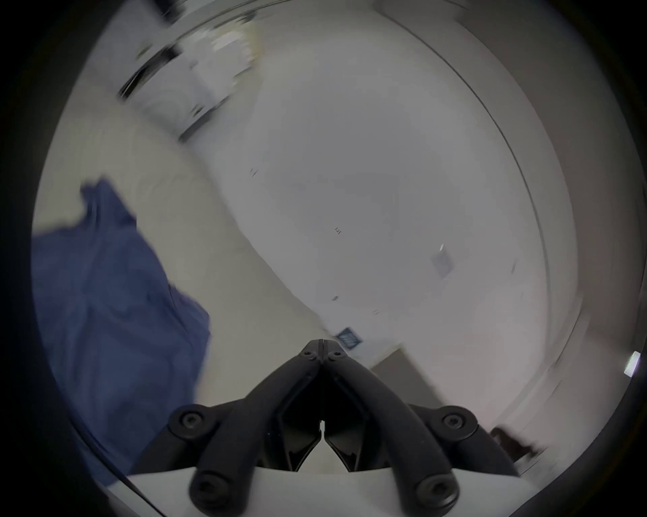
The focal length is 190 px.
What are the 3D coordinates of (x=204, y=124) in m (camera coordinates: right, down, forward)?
(-0.900, -1.015, 1.015)

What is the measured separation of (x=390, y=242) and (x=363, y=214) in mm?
261

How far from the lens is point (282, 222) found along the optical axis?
115.2 cm

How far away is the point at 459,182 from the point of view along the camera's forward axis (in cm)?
120.0

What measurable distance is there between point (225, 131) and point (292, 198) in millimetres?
737

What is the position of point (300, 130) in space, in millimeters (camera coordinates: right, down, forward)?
(-158, -858, 1083)

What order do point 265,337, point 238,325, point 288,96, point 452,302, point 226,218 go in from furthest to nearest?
point 452,302 > point 288,96 > point 226,218 > point 265,337 > point 238,325

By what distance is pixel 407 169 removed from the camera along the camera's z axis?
3.818 ft

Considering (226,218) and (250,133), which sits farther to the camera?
(250,133)

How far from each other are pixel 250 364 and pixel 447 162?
5.618ft

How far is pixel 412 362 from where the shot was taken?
1.02 m

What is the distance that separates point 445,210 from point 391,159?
561mm

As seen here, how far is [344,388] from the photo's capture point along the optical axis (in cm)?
6.8

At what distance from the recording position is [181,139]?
0.97m

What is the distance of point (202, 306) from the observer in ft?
1.26

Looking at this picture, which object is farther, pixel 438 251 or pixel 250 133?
pixel 438 251

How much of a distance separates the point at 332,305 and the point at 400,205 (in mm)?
820

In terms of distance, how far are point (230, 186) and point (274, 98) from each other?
2.427 feet

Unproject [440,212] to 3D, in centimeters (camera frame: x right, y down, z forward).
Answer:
(86.4, -34.6, 122.2)

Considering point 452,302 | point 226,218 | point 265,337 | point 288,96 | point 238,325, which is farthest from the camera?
point 452,302

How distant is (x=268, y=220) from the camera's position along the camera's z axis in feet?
3.75

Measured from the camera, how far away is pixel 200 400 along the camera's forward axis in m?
0.22
